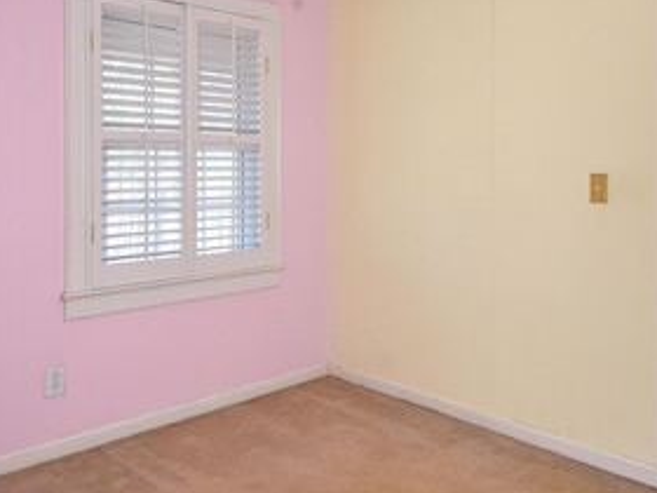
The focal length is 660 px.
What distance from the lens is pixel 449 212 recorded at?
342 cm

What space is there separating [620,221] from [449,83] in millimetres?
1178

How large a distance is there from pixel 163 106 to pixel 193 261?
81cm

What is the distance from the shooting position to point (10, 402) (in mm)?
3075

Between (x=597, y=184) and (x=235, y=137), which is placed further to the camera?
(x=235, y=137)

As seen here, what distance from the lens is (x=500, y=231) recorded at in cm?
316

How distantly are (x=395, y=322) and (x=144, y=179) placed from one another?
157cm

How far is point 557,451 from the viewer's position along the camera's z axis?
2.98 m

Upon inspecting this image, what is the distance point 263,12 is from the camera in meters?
3.67

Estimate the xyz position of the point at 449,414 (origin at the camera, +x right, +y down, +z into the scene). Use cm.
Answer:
(66, 87, 349)

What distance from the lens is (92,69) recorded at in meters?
3.11

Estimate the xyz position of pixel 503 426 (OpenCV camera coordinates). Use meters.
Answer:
(0.87, 0.87, 3.22)

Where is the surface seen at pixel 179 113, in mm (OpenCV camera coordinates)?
(-737, -687, 3386)

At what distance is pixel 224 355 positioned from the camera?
12.3 feet

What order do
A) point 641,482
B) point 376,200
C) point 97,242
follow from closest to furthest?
point 641,482 < point 97,242 < point 376,200

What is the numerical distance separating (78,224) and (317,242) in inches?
58.0

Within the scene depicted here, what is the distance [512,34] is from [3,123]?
7.58 feet

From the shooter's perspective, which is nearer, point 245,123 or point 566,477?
point 566,477

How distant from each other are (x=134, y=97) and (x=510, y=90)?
1820 millimetres

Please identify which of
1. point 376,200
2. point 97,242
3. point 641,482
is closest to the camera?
point 641,482

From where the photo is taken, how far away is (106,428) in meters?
3.34

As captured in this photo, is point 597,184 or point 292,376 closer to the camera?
point 597,184

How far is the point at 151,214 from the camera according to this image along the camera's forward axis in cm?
337
